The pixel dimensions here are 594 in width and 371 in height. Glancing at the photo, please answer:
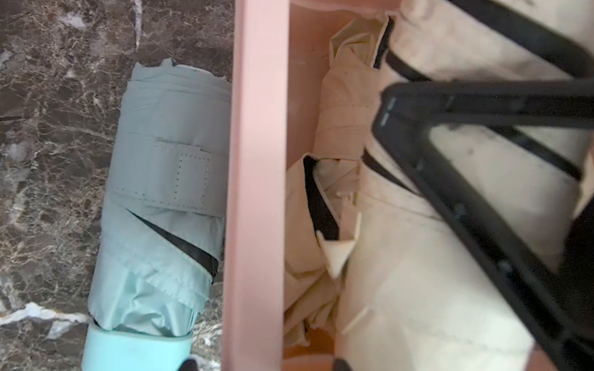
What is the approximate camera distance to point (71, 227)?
0.203m

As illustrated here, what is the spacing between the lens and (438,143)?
98 millimetres

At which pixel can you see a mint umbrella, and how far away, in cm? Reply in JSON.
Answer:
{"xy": [160, 196], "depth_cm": 17.9}

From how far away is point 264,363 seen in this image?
8.2 centimetres

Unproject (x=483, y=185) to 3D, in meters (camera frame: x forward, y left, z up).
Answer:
(0.095, -0.045, 0.000)

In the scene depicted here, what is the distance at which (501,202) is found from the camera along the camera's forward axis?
0.095 metres

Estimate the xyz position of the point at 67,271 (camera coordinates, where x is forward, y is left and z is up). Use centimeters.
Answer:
(20.1, 13.2, -4.6)

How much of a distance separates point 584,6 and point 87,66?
230mm

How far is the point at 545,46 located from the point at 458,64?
0.062ft

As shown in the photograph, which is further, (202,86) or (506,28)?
(202,86)

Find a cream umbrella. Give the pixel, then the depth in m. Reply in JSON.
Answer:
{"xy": [491, 31], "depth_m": 0.095}

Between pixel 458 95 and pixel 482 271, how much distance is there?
0.041 meters

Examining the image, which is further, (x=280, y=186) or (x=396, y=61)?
(x=396, y=61)

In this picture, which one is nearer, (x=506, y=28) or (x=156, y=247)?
(x=506, y=28)

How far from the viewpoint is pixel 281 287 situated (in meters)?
0.085

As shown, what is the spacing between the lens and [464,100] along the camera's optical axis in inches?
3.59

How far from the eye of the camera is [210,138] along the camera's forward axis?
0.625 ft

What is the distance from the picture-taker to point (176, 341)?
18.8 cm
